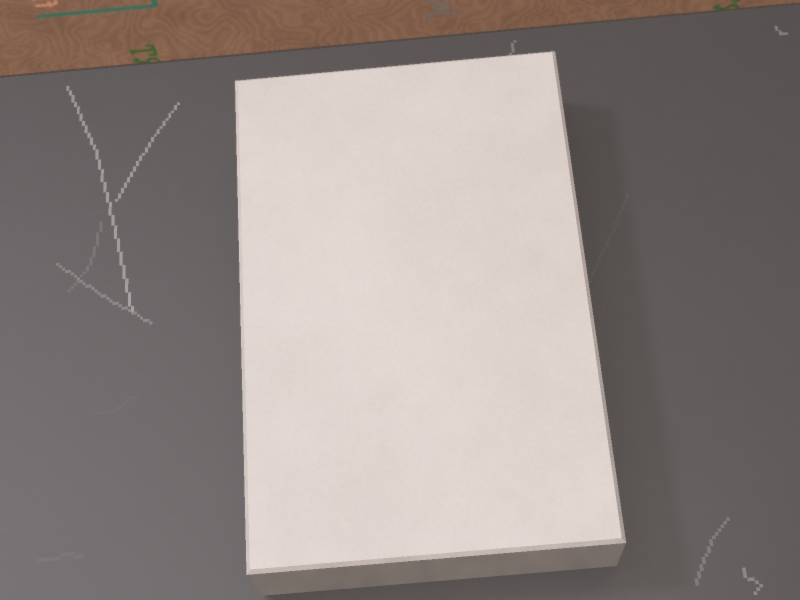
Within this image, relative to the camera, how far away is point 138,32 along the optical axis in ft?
2.360

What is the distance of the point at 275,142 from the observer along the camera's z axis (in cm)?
29.4

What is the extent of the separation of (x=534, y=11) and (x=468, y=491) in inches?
20.14

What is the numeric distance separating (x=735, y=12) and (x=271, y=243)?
0.436 ft

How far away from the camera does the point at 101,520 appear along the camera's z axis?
283 millimetres

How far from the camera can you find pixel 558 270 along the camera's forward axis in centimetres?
27.7

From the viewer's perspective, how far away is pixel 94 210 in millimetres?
314

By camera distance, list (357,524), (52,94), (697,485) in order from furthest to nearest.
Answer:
(52,94)
(697,485)
(357,524)

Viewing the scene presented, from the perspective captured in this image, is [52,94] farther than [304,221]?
Yes

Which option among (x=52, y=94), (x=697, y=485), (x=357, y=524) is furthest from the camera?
(x=52, y=94)

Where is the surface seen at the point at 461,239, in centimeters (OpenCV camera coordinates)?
(1.3, -1.3, 28.2)

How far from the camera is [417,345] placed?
27.2cm

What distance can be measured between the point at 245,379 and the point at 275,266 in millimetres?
26

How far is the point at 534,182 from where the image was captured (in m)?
0.286

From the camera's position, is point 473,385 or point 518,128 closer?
point 473,385

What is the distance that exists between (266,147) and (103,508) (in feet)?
0.283

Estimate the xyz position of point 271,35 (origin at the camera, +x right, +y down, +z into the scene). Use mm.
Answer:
(-71, -146, 730)

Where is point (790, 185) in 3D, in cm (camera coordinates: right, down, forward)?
(9.1, -2.7, 30.6)

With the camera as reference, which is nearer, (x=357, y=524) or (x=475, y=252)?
(x=357, y=524)

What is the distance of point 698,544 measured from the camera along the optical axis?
0.273 meters

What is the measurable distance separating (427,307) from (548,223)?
0.032m

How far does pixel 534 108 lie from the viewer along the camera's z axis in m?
0.294
